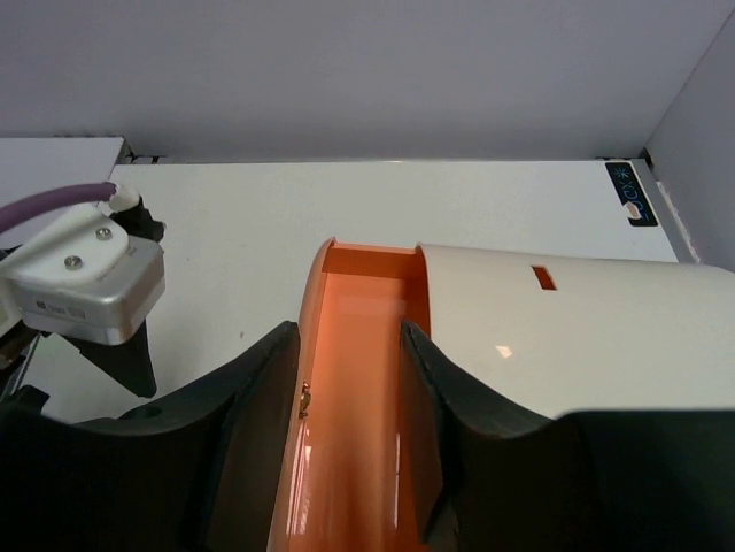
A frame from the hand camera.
depth reading for the surface at column 679, row 121 (centimetres):
56.9
the surface at column 470, row 44 distance from viewpoint (centimetres):
51.9
more distant: the surface at column 31, row 132 or the surface at column 288, row 370:
surface at column 31, row 132
the surface at column 459, row 165 range from camera (centimetres):
59.9
depth to the surface at column 703, row 194 (centimetres):
53.0
range to the surface at column 419, row 238 (centimetres):
53.2
d(the surface at column 459, row 165, the surface at column 679, row 121) (centimetres):
28.2
